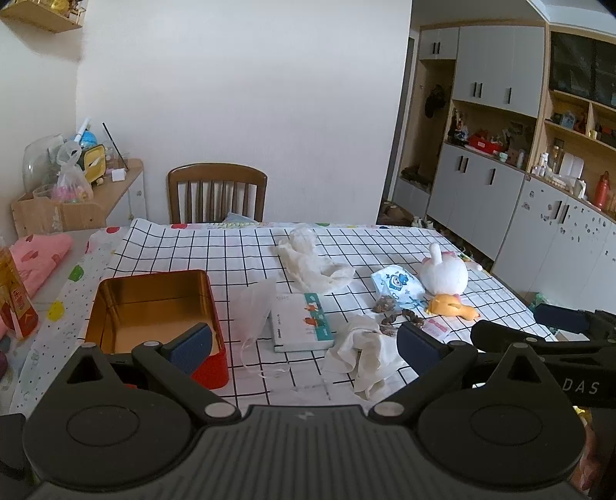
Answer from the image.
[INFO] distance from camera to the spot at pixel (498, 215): 199 cm
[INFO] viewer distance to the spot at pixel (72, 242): 52 cm
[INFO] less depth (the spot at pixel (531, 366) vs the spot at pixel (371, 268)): The spot at pixel (531, 366)
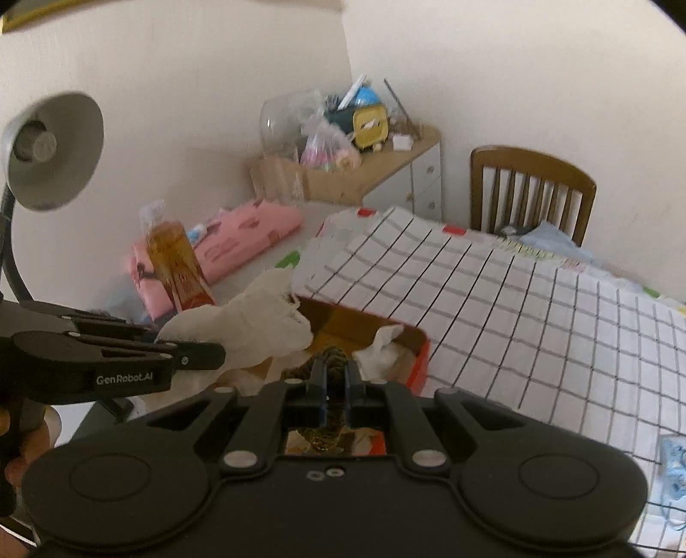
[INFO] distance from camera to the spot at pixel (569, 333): 32 cm
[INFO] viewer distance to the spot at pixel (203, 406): 8 cm
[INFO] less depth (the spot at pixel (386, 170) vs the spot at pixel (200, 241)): The spot at pixel (200, 241)
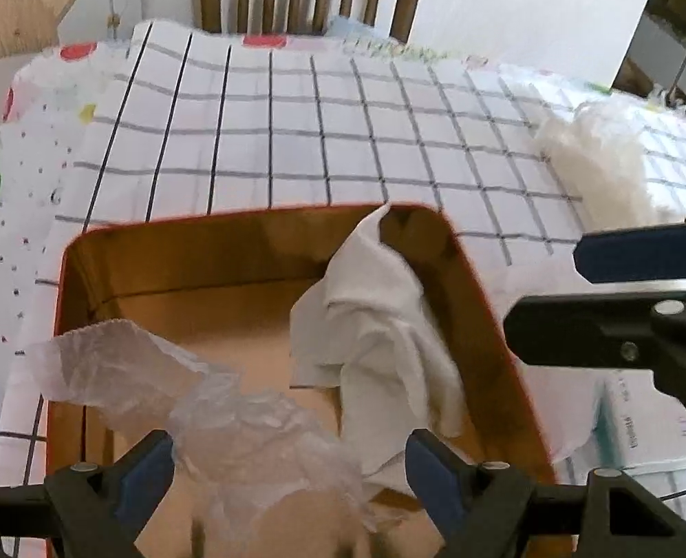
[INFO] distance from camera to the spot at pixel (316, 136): 37 cm
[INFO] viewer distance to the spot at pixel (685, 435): 24 cm
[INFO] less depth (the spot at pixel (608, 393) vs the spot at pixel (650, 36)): The spot at pixel (608, 393)
